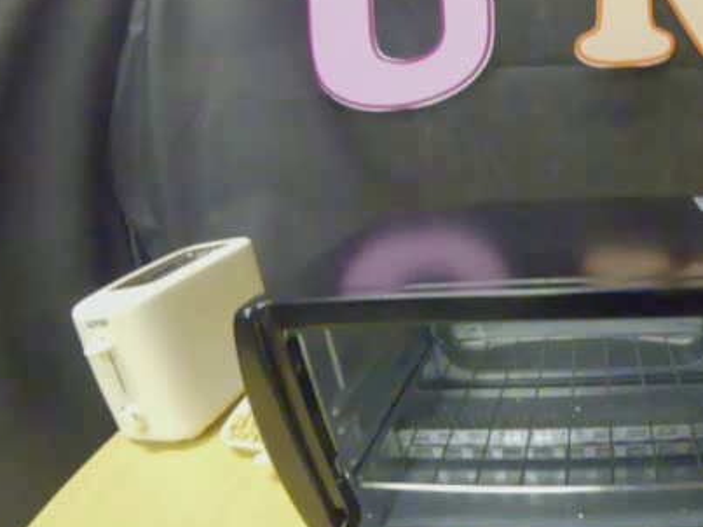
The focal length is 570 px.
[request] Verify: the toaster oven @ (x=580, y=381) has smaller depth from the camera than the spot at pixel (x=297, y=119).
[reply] Yes
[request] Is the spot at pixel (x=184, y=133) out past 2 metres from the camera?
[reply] No
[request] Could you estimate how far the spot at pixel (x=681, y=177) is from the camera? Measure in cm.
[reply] Approximately 59.6 centimetres.
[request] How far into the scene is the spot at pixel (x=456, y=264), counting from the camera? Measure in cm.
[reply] The spot at pixel (x=456, y=264) sits about 25.7 centimetres away.
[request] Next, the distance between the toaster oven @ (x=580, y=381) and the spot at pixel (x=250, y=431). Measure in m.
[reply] 0.284 metres or so.
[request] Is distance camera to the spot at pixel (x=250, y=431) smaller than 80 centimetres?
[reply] Yes
